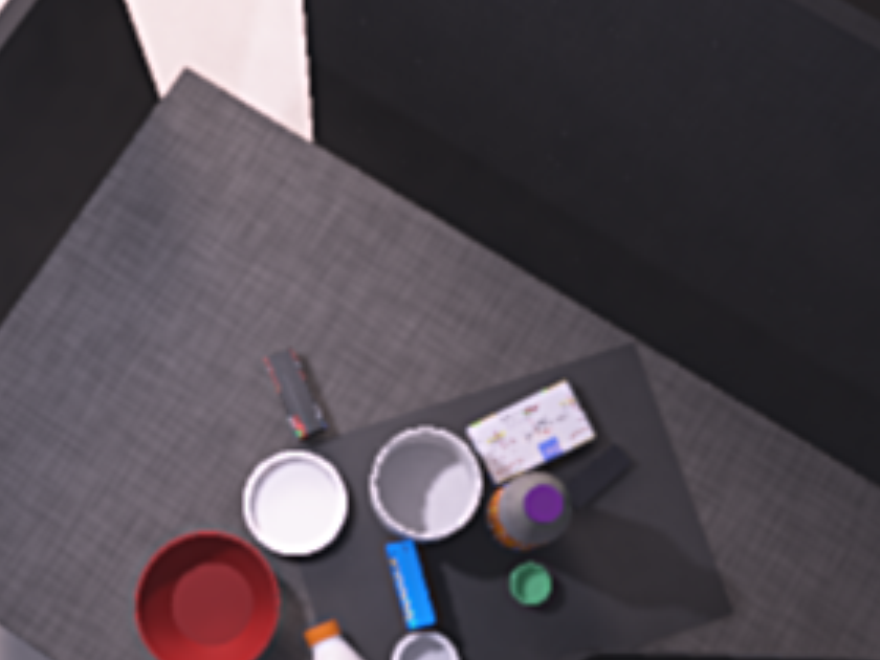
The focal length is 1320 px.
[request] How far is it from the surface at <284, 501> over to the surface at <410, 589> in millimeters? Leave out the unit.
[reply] 140
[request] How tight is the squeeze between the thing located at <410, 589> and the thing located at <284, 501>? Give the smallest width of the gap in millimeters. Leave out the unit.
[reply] 45
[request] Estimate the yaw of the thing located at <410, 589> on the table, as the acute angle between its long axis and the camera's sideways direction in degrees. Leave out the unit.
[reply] 74
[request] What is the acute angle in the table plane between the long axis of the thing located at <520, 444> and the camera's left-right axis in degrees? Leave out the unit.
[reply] 27
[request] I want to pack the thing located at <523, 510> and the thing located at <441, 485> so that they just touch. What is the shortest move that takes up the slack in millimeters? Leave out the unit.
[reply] 16
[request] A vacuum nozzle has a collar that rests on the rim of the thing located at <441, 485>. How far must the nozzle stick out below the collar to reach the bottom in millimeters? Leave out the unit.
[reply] 70
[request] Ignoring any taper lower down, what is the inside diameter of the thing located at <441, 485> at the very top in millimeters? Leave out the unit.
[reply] 88
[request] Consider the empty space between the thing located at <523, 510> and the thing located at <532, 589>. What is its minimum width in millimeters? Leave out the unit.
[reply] 14
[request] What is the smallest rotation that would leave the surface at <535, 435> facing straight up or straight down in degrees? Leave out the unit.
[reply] 0
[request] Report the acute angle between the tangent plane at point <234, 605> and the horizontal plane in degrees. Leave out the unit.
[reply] 2
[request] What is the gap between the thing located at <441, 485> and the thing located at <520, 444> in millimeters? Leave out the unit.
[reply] 15
